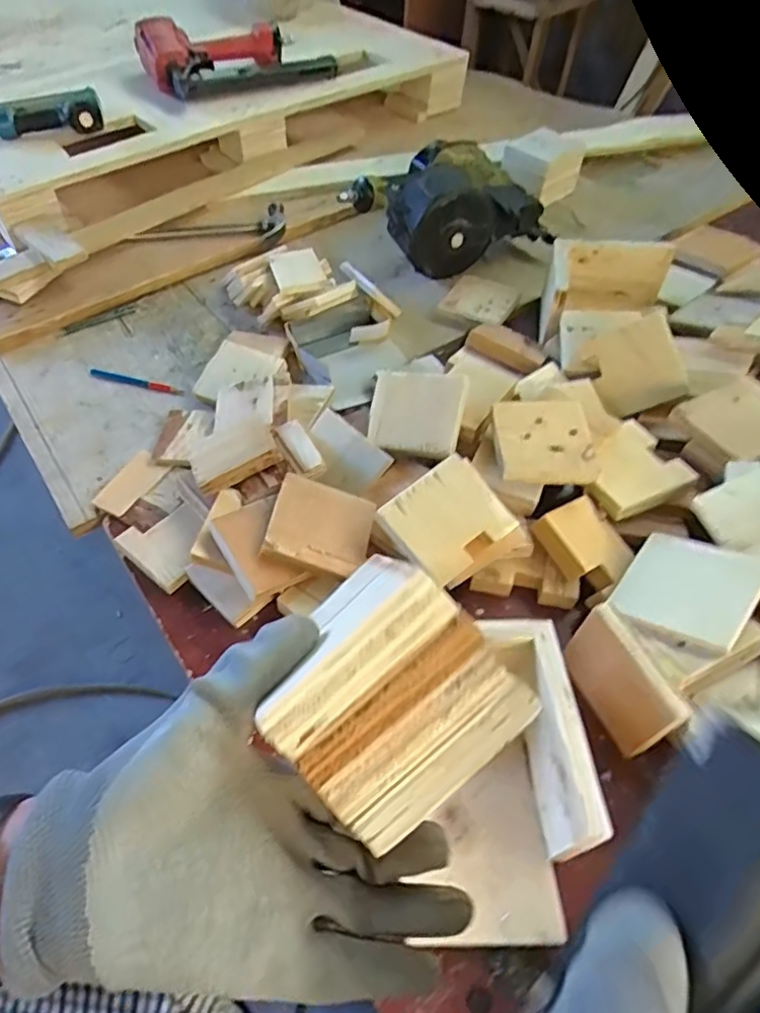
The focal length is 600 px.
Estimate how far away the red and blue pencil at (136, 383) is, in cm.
76.6
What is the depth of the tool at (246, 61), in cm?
107.3
